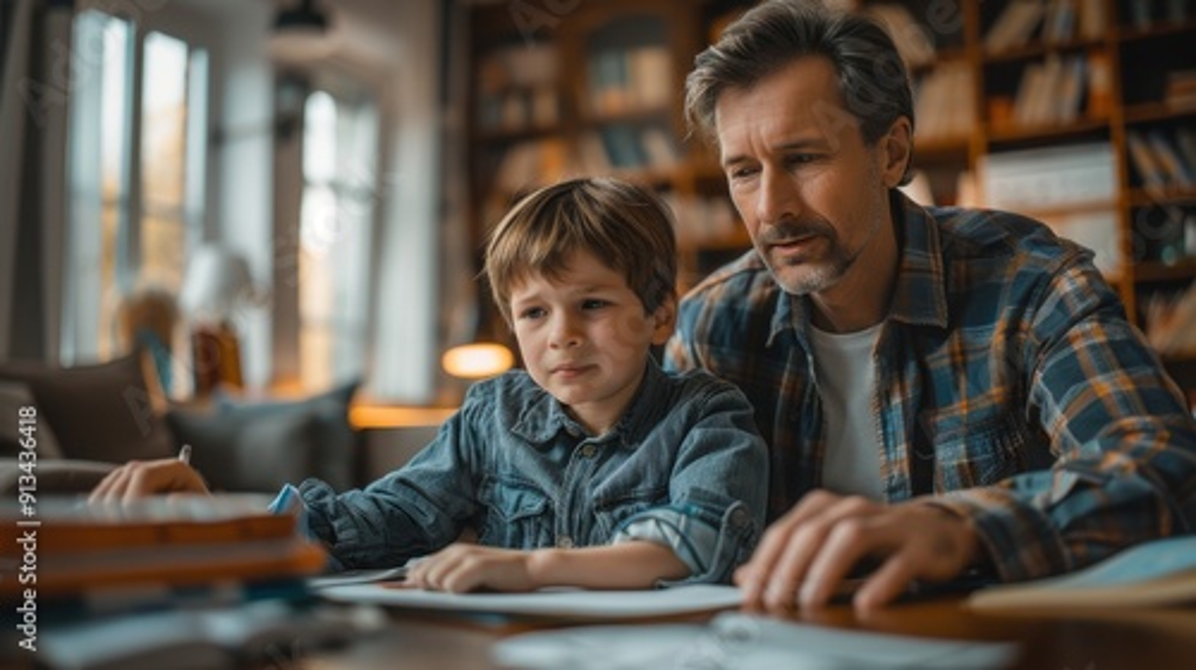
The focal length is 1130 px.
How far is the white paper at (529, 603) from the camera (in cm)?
64.2
